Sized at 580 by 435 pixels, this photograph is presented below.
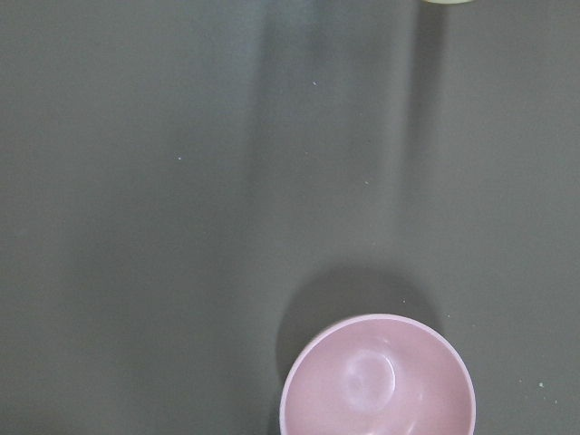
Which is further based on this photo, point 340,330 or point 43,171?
point 43,171

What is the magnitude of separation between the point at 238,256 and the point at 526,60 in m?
0.29

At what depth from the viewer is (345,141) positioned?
0.34 meters

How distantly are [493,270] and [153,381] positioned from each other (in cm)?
28.8

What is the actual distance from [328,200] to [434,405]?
17.4 cm

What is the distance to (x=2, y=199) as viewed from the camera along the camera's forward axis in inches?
12.74

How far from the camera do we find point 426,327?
290 millimetres

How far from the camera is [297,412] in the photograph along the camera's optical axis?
30.3 centimetres

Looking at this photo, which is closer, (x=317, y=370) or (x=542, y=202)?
(x=317, y=370)

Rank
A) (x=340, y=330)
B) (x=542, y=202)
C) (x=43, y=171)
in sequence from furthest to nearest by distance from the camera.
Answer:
(x=542, y=202) → (x=43, y=171) → (x=340, y=330)

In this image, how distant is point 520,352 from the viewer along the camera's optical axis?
34.5cm

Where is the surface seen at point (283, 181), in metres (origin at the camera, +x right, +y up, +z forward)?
(-0.006, 0.028, 0.337)

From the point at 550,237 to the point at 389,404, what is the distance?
19.1 cm

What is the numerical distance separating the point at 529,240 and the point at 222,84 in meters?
0.28

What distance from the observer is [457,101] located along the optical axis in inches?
13.60

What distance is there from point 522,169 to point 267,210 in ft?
0.70

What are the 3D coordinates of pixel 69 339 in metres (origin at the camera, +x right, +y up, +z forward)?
(-0.172, -0.096, 0.325)

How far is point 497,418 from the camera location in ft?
1.13

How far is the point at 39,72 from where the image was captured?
327mm

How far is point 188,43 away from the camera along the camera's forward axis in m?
0.33

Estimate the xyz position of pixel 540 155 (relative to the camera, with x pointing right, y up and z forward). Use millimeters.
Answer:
(208, 51, 349)

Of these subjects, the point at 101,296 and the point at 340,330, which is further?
the point at 101,296

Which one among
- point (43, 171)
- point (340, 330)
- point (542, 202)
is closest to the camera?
point (340, 330)
